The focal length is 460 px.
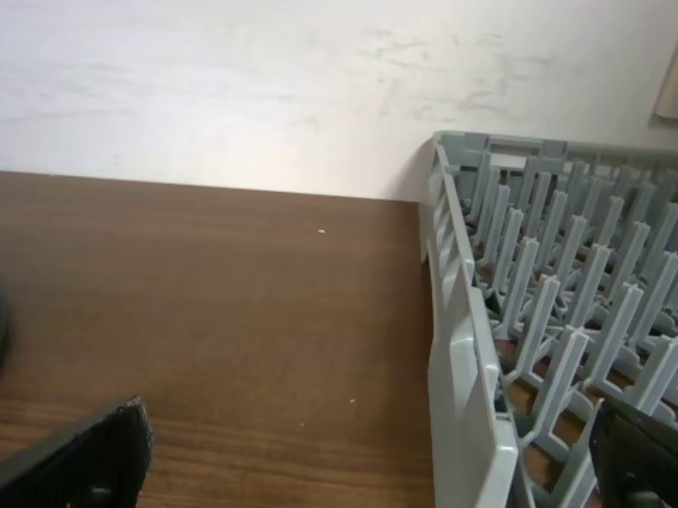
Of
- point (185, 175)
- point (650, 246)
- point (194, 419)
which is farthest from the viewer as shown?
point (185, 175)

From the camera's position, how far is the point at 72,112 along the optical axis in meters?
0.601

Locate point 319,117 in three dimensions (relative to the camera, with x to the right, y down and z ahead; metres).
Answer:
(-0.023, -0.172, 0.579)

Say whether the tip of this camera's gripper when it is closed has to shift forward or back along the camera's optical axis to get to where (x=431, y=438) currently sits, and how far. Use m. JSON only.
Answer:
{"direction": "forward", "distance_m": 0.204}

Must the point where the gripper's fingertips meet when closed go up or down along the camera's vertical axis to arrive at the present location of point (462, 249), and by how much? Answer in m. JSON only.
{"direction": "up", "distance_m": 0.038}

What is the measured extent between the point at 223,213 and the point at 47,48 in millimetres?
289

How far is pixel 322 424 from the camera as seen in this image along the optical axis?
30.5cm

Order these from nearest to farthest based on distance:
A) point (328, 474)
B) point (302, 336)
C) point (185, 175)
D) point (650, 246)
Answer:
point (328, 474) < point (302, 336) < point (650, 246) < point (185, 175)

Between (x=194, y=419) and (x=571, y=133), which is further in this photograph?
(x=571, y=133)

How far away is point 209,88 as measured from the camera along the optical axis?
0.573 m

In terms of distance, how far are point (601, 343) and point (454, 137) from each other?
0.323 m

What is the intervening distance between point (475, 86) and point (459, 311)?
14.56 inches

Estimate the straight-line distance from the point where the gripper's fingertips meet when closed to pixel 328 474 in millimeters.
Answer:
204

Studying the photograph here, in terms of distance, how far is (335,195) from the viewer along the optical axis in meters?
0.631

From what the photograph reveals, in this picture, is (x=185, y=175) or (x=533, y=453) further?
(x=185, y=175)

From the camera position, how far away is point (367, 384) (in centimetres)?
33.8

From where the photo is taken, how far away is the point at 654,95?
53.6 cm

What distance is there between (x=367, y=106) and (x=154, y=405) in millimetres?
415

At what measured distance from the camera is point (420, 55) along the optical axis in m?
0.535

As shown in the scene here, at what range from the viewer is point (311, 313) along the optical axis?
0.407 metres

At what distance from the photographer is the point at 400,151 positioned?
593mm

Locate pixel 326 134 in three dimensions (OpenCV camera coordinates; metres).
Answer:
(-0.015, -0.153, 0.590)

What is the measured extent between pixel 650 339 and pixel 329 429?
0.290m

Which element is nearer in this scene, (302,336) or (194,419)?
(194,419)

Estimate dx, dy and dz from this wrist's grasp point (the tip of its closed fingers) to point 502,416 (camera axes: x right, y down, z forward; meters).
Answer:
(0.060, 0.031, 0.086)

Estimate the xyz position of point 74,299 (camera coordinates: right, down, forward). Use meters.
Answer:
(-0.230, 0.040, 0.410)

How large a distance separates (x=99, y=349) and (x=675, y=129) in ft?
2.233
